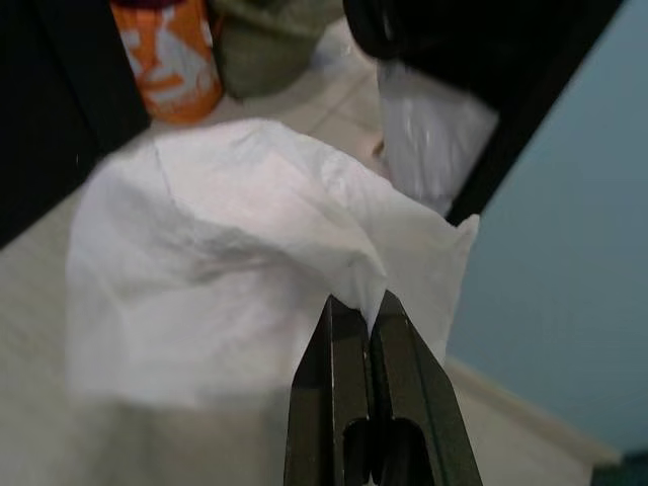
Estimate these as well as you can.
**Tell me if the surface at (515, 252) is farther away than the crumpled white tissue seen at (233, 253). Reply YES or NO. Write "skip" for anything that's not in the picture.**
YES.

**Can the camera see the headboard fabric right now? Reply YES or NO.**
NO.

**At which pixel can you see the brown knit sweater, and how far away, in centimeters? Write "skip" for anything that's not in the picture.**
skip

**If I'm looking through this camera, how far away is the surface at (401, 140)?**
About 75.6 centimeters.

